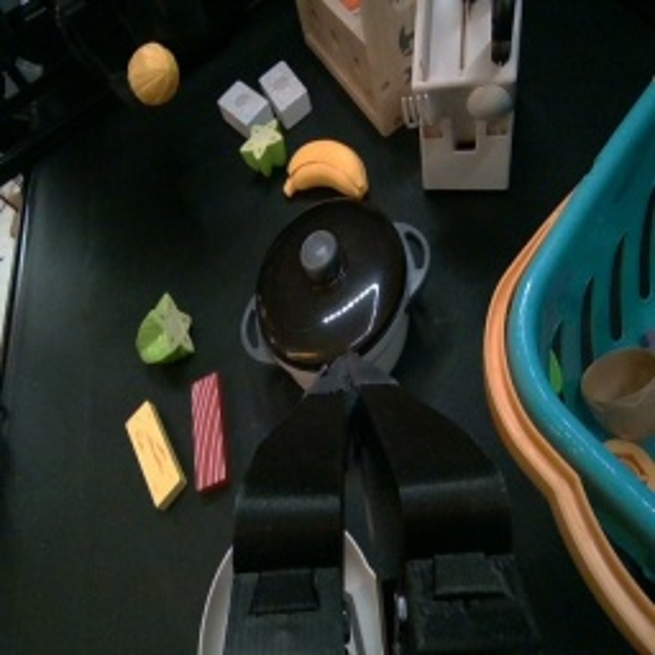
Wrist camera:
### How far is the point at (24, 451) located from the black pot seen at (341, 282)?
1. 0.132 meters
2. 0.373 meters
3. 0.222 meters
2

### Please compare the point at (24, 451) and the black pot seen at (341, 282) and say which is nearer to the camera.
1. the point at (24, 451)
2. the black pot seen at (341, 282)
2

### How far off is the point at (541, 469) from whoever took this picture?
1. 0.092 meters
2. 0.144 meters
2

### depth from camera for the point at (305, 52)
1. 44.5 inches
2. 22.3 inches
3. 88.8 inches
2

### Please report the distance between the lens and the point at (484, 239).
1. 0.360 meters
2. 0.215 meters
1

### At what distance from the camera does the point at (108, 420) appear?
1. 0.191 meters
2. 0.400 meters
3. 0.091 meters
2

